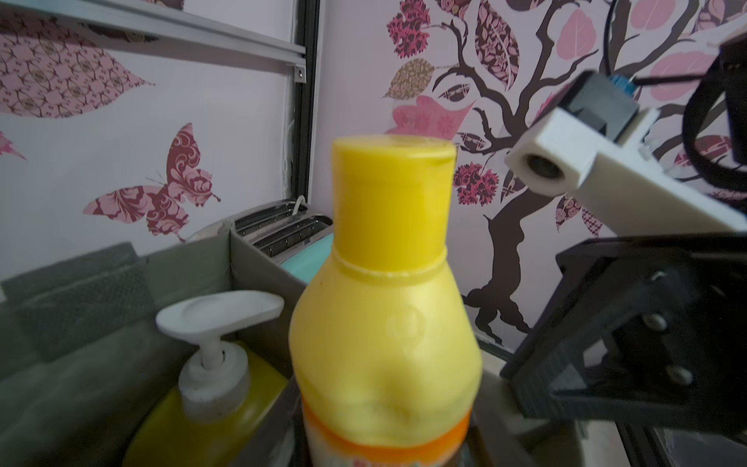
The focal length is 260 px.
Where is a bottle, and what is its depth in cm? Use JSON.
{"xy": [387, 362], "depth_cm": 5.6}
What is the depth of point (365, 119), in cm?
57.1
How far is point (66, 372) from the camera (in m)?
0.129
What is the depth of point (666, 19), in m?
0.349
